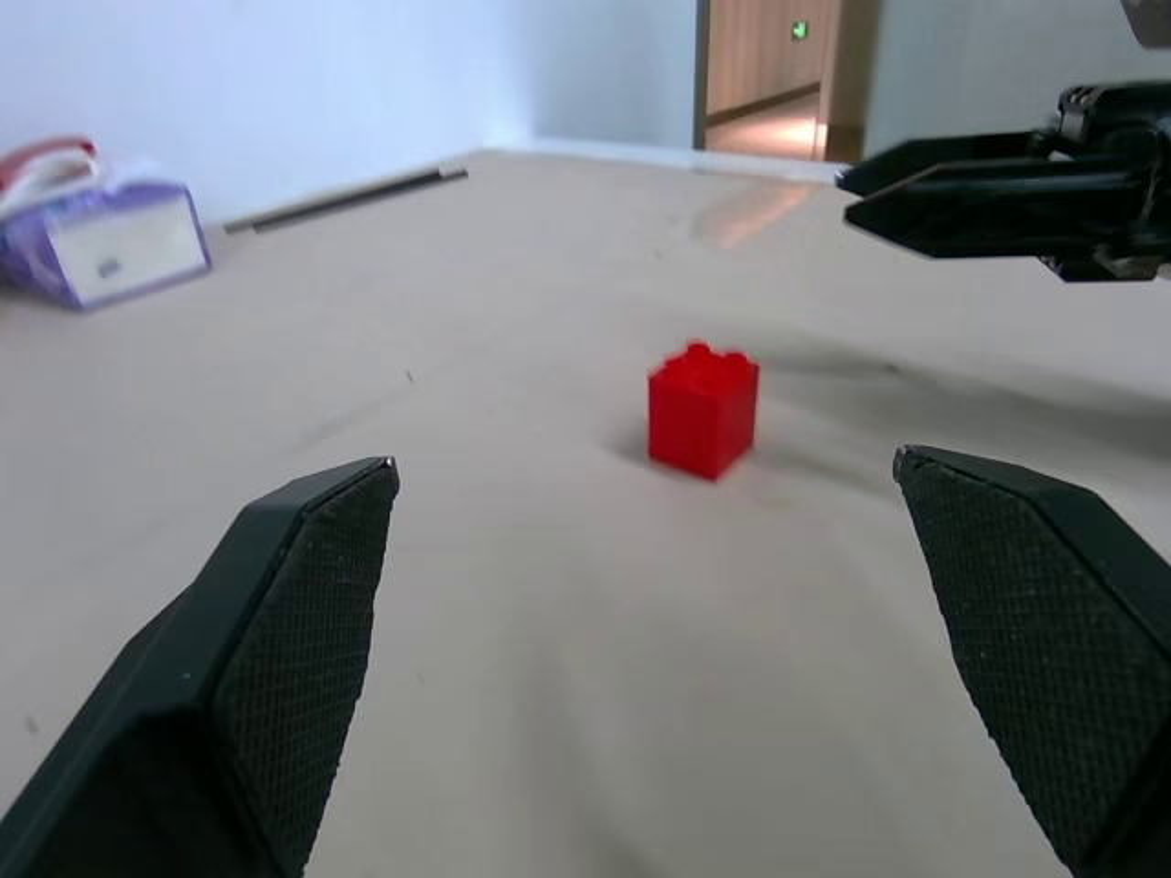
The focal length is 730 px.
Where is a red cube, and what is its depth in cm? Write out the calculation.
Location: (705, 408)
Opposite edges: (703, 342), (703, 478)
Span in pixels = 478 − 342 = 136 px
True span ≈ 4.9 cm
Distance from the camera = focal length × true span / span in pixels = 730 × 4.9 / 136 = 26.3 cm
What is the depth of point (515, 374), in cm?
34.0
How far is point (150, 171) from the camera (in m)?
0.48
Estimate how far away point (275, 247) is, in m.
0.55
